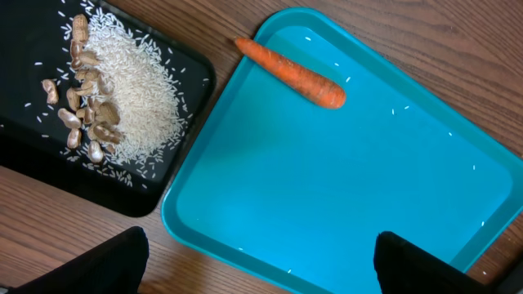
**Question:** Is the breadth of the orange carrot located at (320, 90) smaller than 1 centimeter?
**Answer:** Nope

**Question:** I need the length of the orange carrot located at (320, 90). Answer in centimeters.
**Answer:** Roughly 12.0 centimeters

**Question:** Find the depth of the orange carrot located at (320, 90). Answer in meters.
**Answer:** Roughly 0.270 meters

